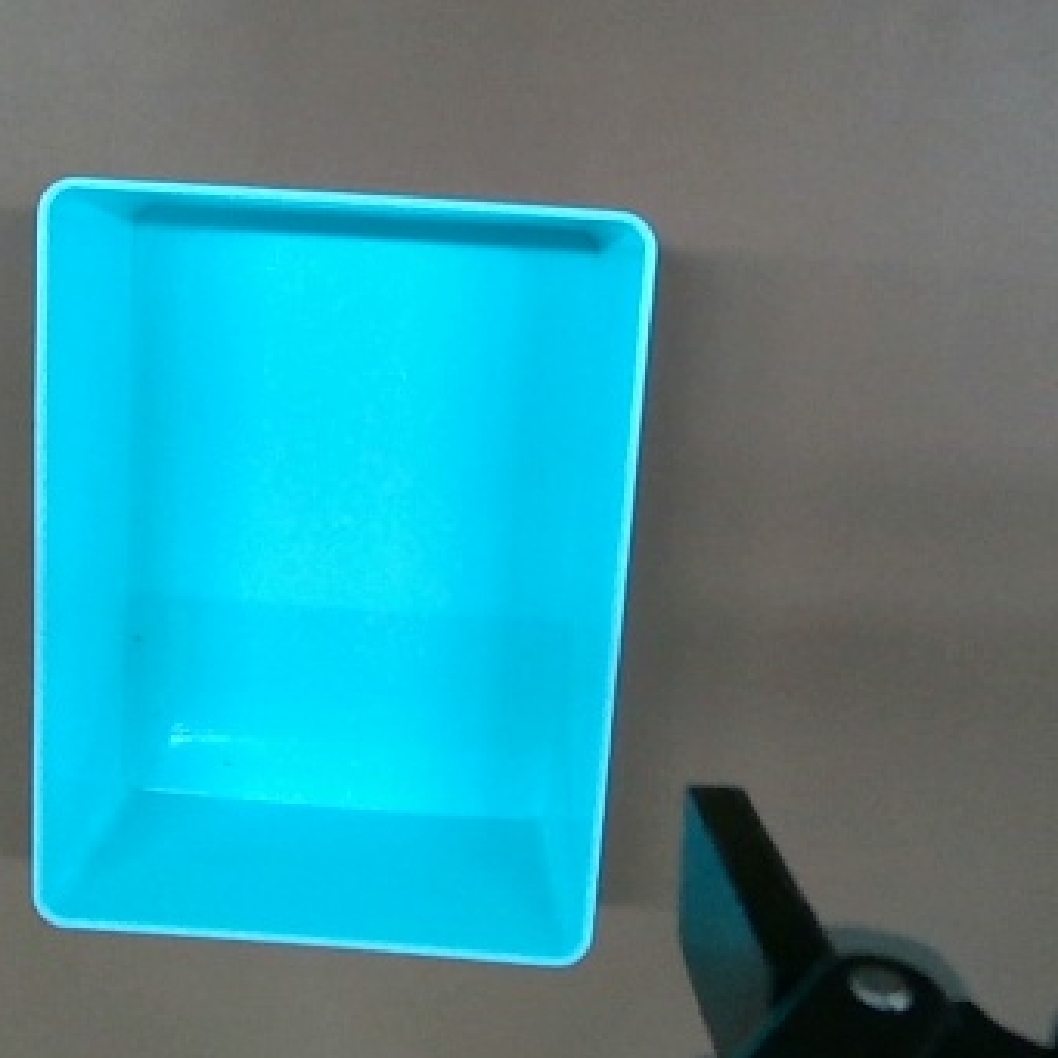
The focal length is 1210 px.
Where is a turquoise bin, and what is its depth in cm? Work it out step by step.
Location: (69, 556)
Endpoints: (303, 945), (350, 195)
Apparent size = sqrt((350 - 303)^2 + (945 - 195)^2) = 751 px
Actual size ≈ 33.0 cm
Depth = focal length * actual size / apparent size = 1210 * 33.0 / 751 = 53.2 cm
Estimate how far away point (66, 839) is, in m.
0.52
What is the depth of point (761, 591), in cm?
58.0
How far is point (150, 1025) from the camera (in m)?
0.63
